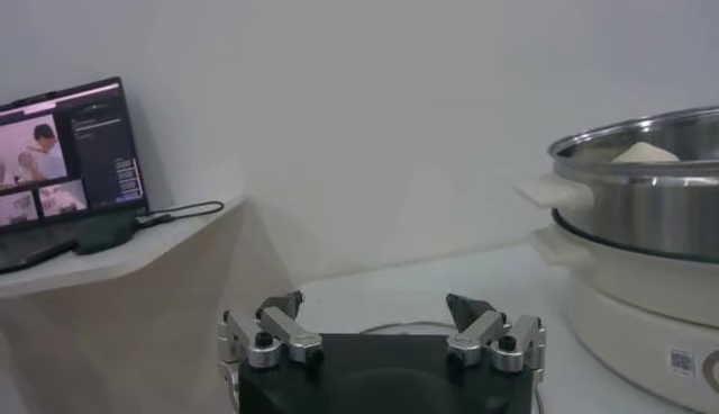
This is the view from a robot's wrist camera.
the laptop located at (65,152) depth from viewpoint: 68.7 cm.
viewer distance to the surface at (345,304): 59.8 cm.
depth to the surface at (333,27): 63.0 cm.
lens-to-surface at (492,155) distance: 65.1 cm.
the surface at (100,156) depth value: 68.1 cm.
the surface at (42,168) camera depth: 69.4 cm.
